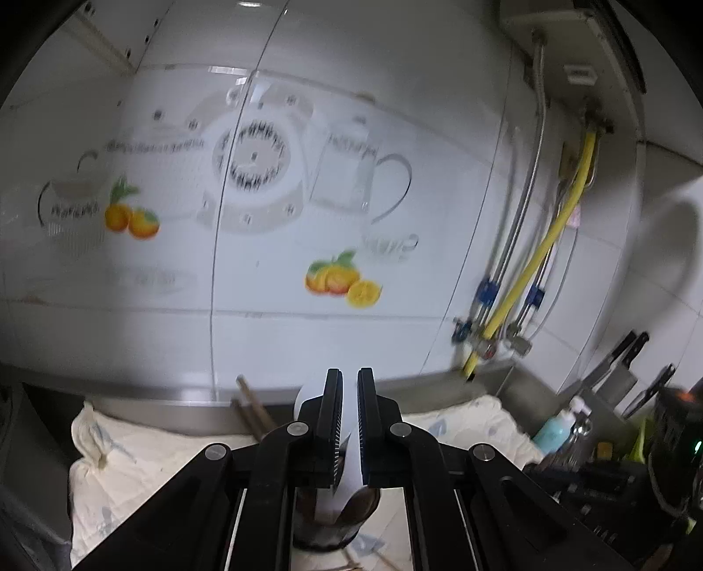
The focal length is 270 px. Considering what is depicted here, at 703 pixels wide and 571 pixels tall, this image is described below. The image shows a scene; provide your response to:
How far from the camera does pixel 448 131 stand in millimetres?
269

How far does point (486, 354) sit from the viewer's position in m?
0.383

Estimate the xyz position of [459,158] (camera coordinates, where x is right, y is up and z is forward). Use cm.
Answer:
(13.8, 18.9, 29.3)

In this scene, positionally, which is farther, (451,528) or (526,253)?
(526,253)

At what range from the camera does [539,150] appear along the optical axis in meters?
0.266

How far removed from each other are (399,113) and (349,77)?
0.224 feet

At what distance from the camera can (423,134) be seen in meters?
0.260

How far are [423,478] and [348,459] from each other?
243mm

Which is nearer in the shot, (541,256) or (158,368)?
(158,368)

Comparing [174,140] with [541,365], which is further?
[541,365]

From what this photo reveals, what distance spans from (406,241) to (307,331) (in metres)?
0.162

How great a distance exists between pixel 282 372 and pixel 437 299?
0.241 m

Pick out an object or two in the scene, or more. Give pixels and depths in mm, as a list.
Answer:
- cup [334,527]: 186 mm

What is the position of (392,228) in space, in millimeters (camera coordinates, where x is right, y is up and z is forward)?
(47, 89, 303)

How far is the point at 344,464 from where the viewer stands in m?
0.264

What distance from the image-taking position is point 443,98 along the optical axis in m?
0.245

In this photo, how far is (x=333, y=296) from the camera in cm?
31.3

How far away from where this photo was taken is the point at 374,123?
0.236 metres
